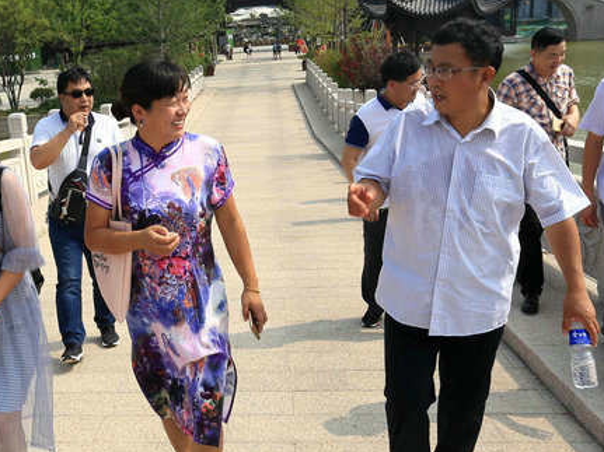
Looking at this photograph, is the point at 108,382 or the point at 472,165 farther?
the point at 108,382

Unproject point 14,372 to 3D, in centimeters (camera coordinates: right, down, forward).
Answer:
(-102, 52, 251)

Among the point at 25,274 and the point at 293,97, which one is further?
the point at 293,97

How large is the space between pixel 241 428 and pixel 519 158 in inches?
73.5

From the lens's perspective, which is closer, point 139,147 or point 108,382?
point 139,147

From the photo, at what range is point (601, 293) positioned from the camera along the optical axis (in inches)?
188

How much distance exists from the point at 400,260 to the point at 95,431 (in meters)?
1.83

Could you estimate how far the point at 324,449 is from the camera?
3328 mm

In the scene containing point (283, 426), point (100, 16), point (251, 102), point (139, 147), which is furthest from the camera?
point (100, 16)

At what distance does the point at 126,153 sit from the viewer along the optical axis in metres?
2.35

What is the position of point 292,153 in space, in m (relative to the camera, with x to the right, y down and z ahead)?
(-0.22, -1.40, 14.46)

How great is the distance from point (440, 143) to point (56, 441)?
224cm

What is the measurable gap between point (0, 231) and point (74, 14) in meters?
33.7

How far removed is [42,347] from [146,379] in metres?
0.48

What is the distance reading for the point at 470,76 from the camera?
2.37 meters

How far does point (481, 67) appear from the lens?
7.83ft

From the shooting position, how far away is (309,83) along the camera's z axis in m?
29.0

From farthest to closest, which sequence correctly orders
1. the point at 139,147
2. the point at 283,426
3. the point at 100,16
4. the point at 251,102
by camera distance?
the point at 100,16 → the point at 251,102 → the point at 283,426 → the point at 139,147

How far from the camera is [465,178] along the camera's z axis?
242 cm

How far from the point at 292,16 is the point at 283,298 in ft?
102

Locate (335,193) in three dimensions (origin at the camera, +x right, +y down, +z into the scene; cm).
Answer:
(43, -43, 1032)

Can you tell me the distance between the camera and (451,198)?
241cm

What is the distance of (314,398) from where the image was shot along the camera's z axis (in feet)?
12.8
